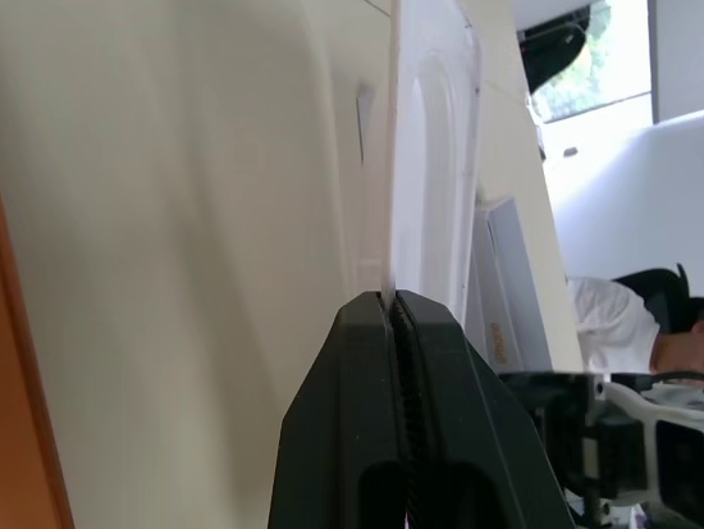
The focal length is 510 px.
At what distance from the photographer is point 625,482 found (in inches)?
9.56

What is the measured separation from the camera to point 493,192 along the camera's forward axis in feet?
1.530

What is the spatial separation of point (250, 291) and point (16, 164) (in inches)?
3.13

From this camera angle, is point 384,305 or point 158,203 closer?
point 384,305

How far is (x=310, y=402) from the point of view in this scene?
67mm

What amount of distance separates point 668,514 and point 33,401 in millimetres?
256

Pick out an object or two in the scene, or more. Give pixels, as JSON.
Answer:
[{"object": "seated person", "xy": [647, 327]}]

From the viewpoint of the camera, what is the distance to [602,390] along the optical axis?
27.4cm

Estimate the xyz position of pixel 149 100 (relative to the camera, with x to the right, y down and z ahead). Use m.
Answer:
(-0.060, -0.049, 0.148)

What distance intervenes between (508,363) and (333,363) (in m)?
0.344

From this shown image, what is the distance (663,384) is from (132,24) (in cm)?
32.9

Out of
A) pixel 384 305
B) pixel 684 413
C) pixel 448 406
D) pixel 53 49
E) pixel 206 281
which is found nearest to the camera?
pixel 448 406

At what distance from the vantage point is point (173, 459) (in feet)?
0.439

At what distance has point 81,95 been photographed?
0.423ft

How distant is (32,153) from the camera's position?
115 millimetres

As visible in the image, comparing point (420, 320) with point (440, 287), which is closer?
point (420, 320)

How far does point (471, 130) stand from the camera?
17.3 centimetres

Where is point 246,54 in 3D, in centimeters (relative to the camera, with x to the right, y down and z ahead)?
(-4.0, -8.0, 19.0)
